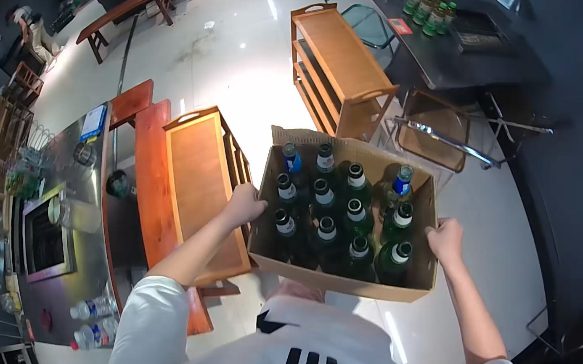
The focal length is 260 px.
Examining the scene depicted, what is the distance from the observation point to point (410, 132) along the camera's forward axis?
1610mm

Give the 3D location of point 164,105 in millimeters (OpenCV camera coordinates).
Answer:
(-712, -429, 1262)

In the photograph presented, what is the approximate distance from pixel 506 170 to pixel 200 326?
2.243 m

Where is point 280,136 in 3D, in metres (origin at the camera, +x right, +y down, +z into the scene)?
(-0.025, -0.096, 0.534)

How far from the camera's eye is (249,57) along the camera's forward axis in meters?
1.827

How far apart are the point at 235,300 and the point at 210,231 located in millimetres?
1173

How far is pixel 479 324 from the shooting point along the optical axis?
0.900ft

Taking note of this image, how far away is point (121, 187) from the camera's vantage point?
4.492 ft

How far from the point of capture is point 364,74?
3.286 feet

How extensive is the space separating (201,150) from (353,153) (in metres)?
0.686

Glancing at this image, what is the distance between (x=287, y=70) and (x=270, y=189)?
1454 mm

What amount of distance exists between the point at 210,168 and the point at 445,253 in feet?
2.927

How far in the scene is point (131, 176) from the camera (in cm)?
138.7

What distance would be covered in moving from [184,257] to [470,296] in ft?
1.507

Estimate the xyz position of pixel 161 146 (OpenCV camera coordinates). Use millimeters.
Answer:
(-664, -188, 1191)

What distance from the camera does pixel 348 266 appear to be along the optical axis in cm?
61.0

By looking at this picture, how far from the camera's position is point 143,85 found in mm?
1348

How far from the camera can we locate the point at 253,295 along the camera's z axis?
137.8 centimetres
